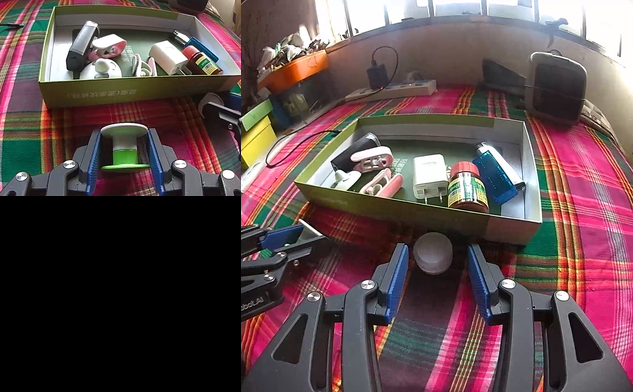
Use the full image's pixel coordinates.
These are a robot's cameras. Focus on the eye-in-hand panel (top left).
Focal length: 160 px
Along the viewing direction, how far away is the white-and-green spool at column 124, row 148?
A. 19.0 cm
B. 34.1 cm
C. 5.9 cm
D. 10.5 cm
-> D
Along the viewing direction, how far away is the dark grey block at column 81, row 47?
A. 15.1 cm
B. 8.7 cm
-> A
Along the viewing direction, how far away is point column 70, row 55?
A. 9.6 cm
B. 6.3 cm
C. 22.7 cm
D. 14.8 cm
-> D
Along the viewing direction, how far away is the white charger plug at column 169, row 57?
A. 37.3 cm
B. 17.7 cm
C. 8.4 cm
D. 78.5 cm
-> B
